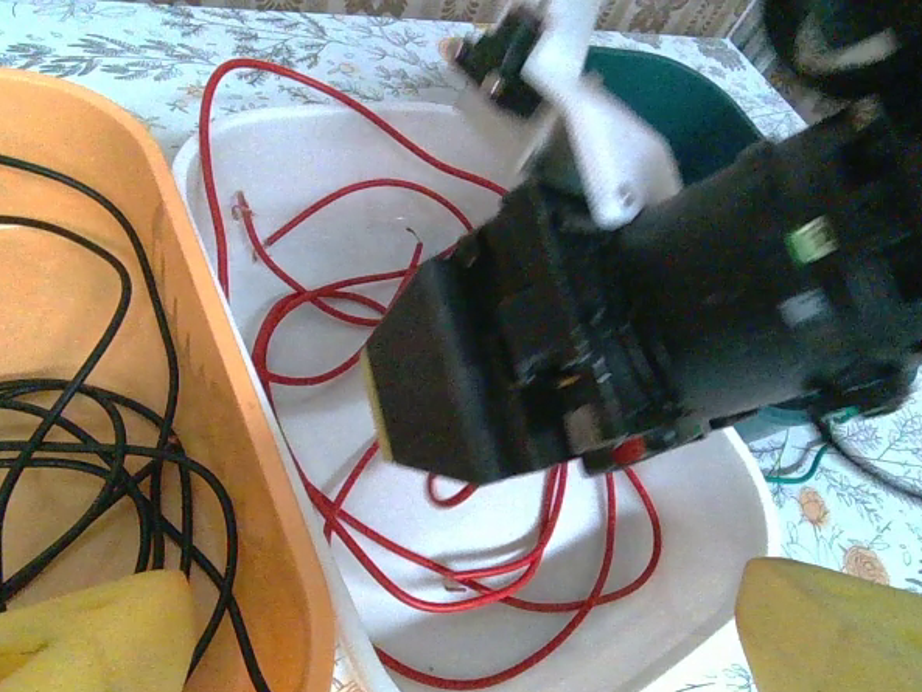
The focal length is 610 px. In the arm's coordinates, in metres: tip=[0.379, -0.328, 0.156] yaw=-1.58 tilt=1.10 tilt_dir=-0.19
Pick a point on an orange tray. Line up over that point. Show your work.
Orange tray: at (246, 420)
Spot straight below the gripper: (370, 668)
Error right in the image ≈ -0.040 m
Error up in the image ≈ 0.060 m
Image right, in the arm's axes = (cos(yaw), sin(yaw)) = (cos(-1.58), sin(-1.58)) = (-0.009, -1.000)
Image up, in the arm's axes = (-sin(yaw), cos(yaw)) = (1.000, -0.009)
Move = error right × image right + error up × image up = -0.040 × (-0.009, -1.000) + 0.060 × (1.000, -0.009) = (0.060, 0.039) m
Goal = tip + move = (0.379, -0.328) + (0.060, 0.039) = (0.439, -0.289) m
Distance to move = √(0.060² + 0.039²) = 0.072 m
Lined up already (within 0.02 m)? 0.072 ≥ 0.02, so no
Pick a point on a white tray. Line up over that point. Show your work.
White tray: at (324, 156)
Spot straight below the gripper: (370, 668)
Error right in the image ≈ -0.034 m
Error up in the image ≈ 0.206 m
Image right, in the arm's axes = (cos(yaw), sin(yaw)) = (cos(-1.58), sin(-1.58)) = (-0.009, -1.000)
Image up, in the arm's axes = (-sin(yaw), cos(yaw)) = (1.000, -0.009)
Move = error right × image right + error up × image up = -0.034 × (-0.009, -1.000) + 0.206 × (1.000, -0.009) = (0.206, 0.032) m
Goal = tip + move = (0.379, -0.328) + (0.206, 0.032) = (0.585, -0.296) m
Distance to move = √(0.206² + 0.032²) = 0.208 m
Lined up already (within 0.02 m)? 0.208 ≥ 0.02, so no
